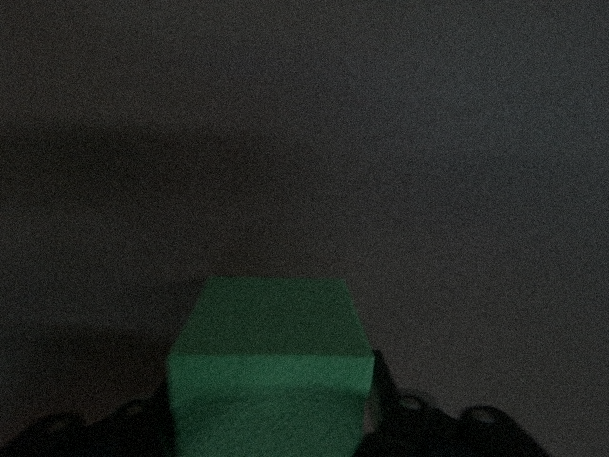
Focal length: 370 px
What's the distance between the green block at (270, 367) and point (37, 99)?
13.6 centimeters
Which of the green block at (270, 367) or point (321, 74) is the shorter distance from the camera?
The green block at (270, 367)
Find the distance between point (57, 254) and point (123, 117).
6.7 centimeters
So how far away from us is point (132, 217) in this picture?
15.5 centimeters
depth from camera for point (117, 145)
14.8 centimeters
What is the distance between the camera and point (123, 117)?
14.5 centimeters
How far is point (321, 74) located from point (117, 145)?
8.6 centimeters
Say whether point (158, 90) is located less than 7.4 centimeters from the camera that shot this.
No
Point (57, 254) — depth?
15.8 centimeters
